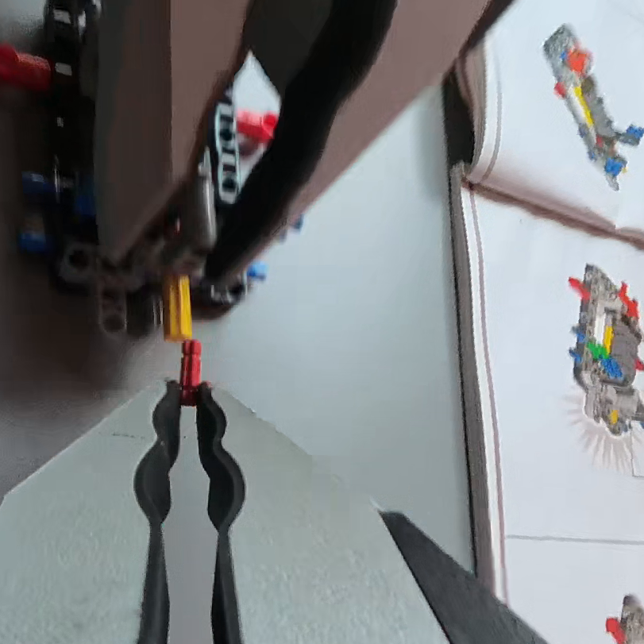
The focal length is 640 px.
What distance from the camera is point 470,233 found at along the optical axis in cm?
26.1

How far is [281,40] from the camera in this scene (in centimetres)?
15.6

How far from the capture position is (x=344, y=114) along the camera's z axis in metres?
0.135

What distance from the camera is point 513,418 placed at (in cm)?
24.2

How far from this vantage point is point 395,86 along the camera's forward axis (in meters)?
0.140

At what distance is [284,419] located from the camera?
19.3 cm

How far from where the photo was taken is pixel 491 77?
273 mm

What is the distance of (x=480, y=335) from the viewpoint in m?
0.247
